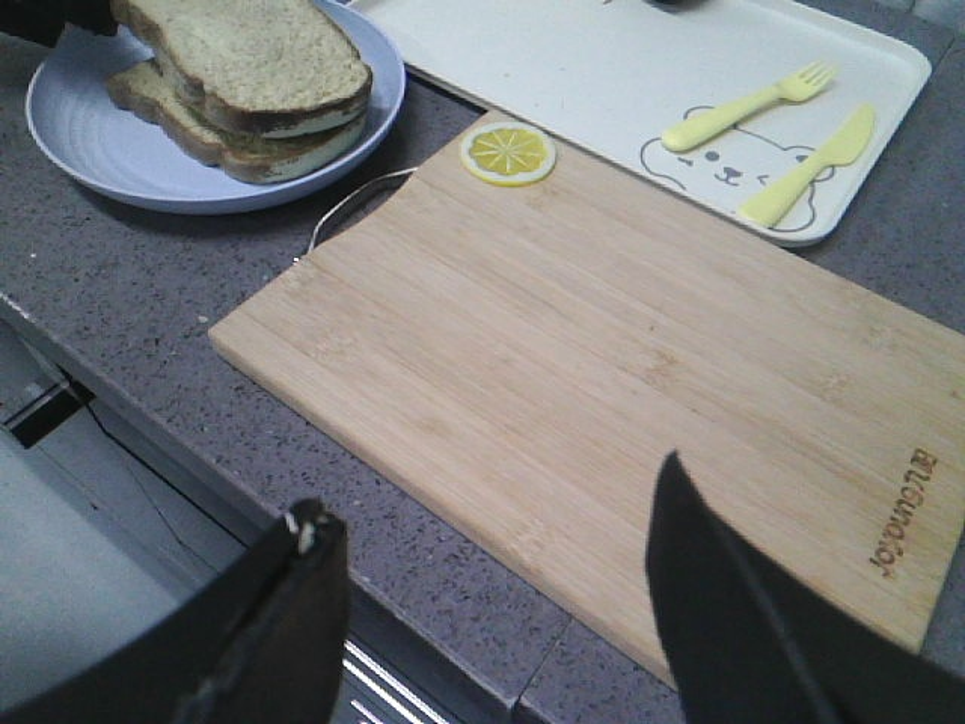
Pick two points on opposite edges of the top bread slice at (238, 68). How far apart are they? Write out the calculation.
Real span ~ 11.8 cm
Edge pixels: (162, 68), (370, 68)
Span in the image = 370 - 162 = 208 px
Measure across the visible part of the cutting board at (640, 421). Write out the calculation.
Real span ~ 32.9 cm
Edge pixels: (304, 257), (946, 571)
Span in the image = sqrt((946 - 304)**2 + (571 - 257)**2) = 715 px
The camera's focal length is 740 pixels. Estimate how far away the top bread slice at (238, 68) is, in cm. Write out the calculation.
Distance = focal length * real span / span in the image = 740 * 11.8 / 208 = 42.0 cm
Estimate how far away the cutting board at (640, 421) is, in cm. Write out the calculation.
Distance = focal length * real span / span in the image = 740 * 32.9 / 715 = 34.1 cm
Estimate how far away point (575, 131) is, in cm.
49.5
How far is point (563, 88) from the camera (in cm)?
52.4
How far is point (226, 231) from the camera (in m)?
0.428
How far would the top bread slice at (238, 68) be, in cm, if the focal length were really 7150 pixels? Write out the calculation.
Distance = focal length * real span / span in the image = 7150 * 11.8 / 208 = 405.6 cm
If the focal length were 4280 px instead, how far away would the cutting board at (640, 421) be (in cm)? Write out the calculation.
Distance = focal length * real span / span in the image = 4280 * 32.9 / 715 = 196.9 cm
